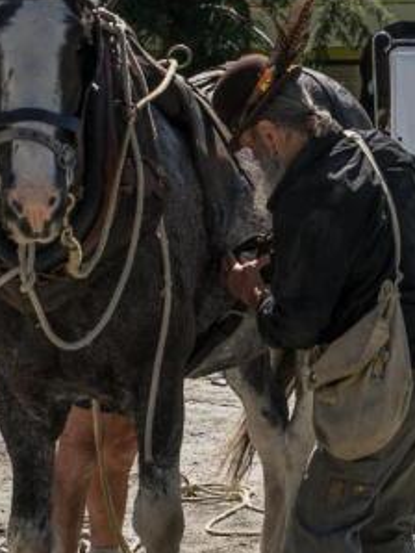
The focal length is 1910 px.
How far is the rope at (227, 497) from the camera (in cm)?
771.5
